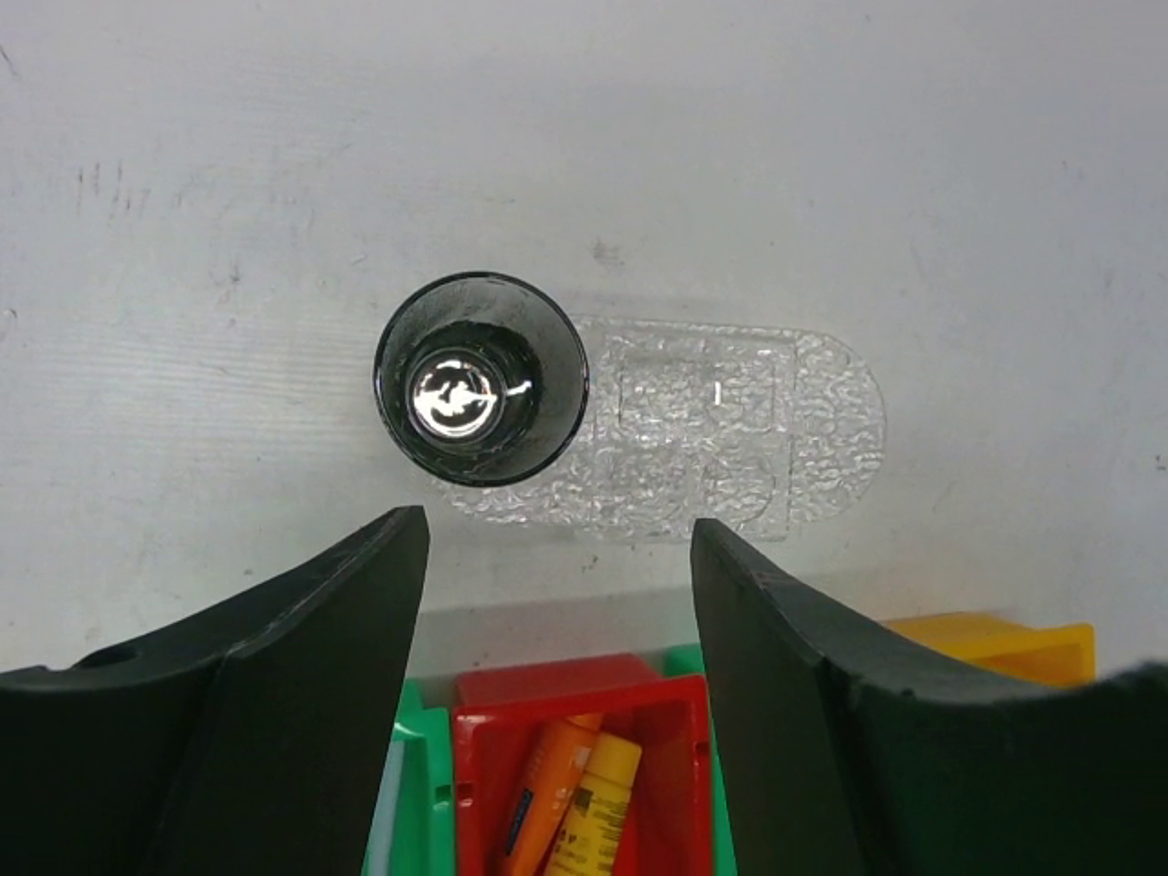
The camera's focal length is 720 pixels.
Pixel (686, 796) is 72 millimetres above the work surface.
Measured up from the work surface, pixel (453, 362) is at 28 millimetres.
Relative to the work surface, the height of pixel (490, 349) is 48 millimetres.
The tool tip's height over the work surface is 240 millimetres.
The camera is 385 millimetres above the work surface.
